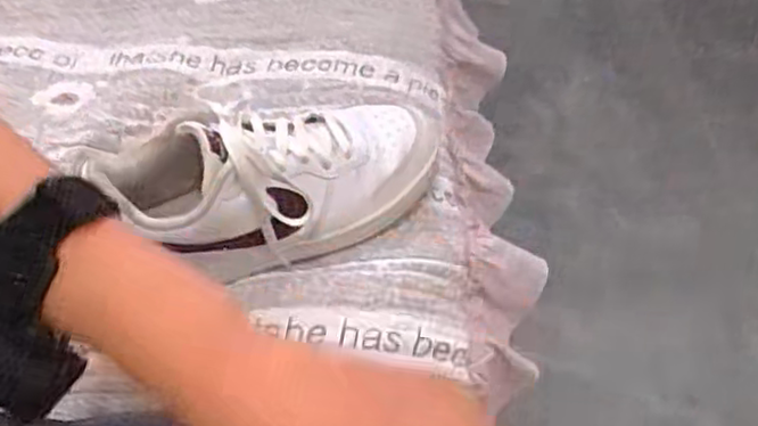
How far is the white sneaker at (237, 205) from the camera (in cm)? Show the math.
Edges: (123, 218), (438, 129)
True span parallel to the image plane ≈ 22.0 cm
Span in pixels = √((438 - 123)² + (218 - 129)²) = 327 px
Focal length ≈ 760 px
Depth = focal length · true span / span in pixels = 760 · 22.0 / 327 = 51.1 cm
